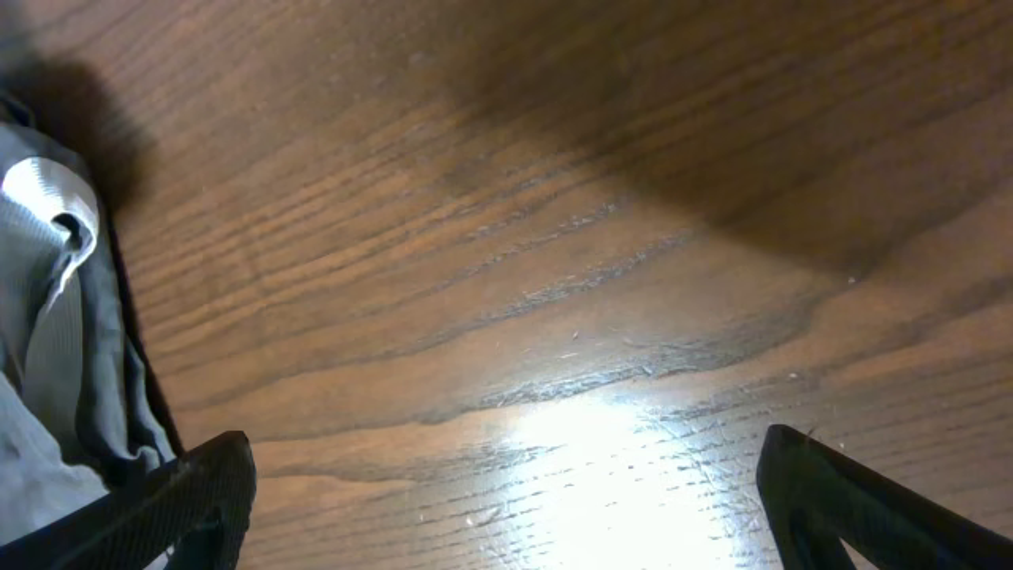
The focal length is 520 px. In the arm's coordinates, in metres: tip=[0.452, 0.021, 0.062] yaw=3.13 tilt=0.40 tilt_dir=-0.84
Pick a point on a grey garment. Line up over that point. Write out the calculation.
Grey garment: pixel (83, 434)
Where the gripper would land: (565, 362)
Offset right in the picture ~ -0.208 m
Offset up in the picture ~ -0.049 m
Picture right, in the arm's axes = (cos(yaw), sin(yaw)) = (cos(3.13), sin(3.13)) = (-1.000, 0.012)
Picture up, in the arm's axes = (-sin(yaw), cos(yaw)) = (-0.012, -1.000)
Move = offset right * picture right + offset up * picture up = -0.208 * (-1.000, 0.012) + (-0.049) * (-0.012, -1.000) = (0.209, 0.047) m
Target = tip + move = (0.452, 0.021) + (0.209, 0.047) = (0.661, 0.068) m
Length of the move = sqrt(0.209**2 + 0.047**2) = 0.214 m
Lined up already (within 0.02 m)? 0.214 >= 0.02, so no
